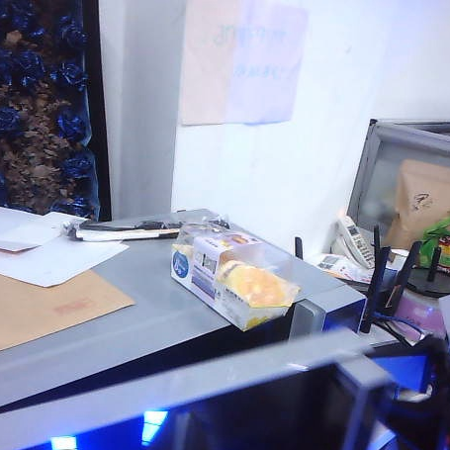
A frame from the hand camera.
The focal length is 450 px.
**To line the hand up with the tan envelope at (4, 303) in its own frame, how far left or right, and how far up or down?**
It's 19 centimetres to the left and 17 centimetres down in the gripper's frame.

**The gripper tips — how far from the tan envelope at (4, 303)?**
37 centimetres, roughly.

